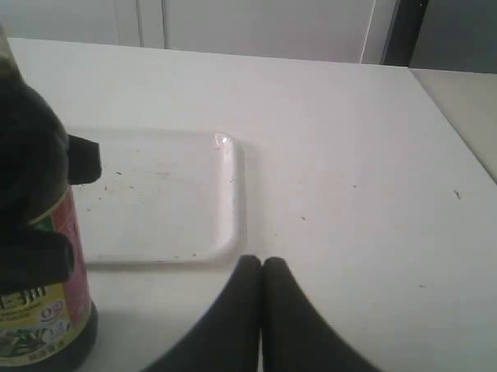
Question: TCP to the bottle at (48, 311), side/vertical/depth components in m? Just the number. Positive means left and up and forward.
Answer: (0.10, -0.06, 0.06)

